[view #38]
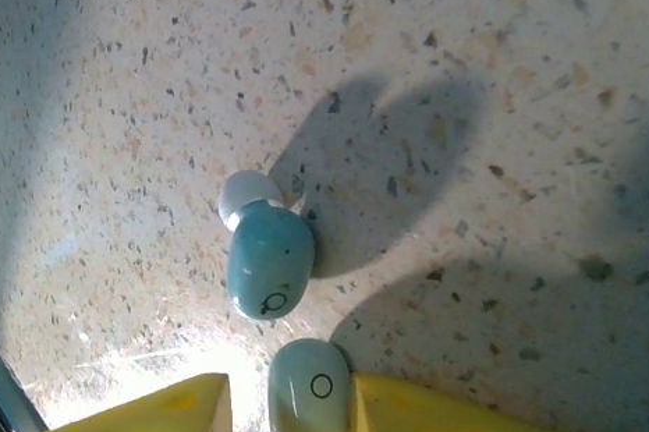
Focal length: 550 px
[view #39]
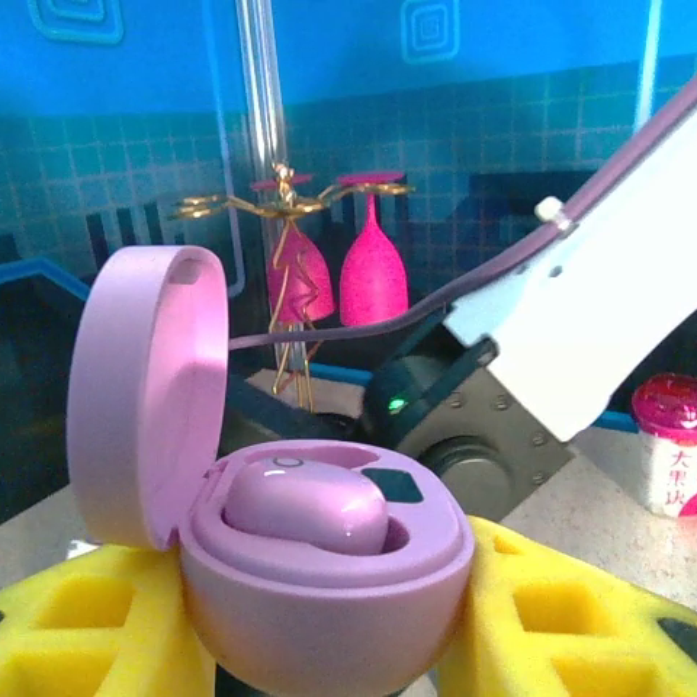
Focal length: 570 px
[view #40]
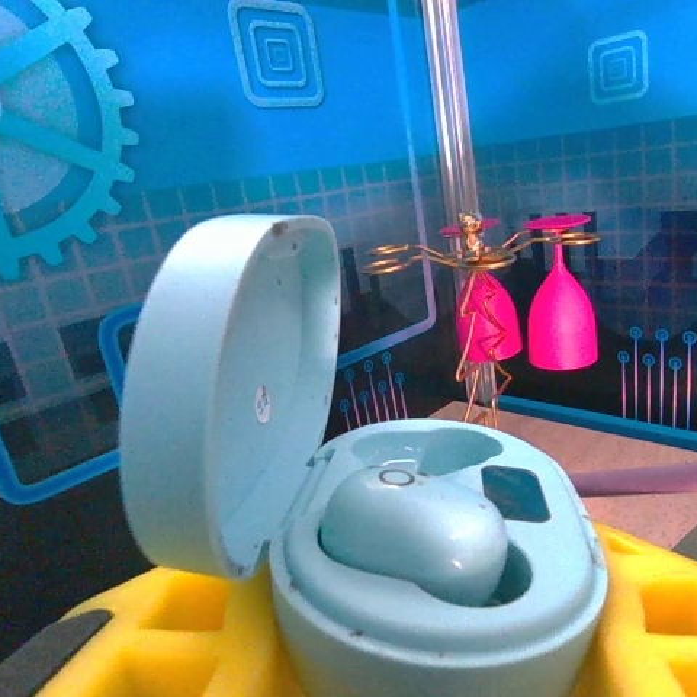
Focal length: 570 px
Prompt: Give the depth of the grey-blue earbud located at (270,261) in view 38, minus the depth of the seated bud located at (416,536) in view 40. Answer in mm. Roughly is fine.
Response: 38 mm

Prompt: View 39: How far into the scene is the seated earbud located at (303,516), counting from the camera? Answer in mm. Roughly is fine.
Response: 66 mm

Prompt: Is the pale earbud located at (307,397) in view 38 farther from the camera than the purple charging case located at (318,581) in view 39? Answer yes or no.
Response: yes

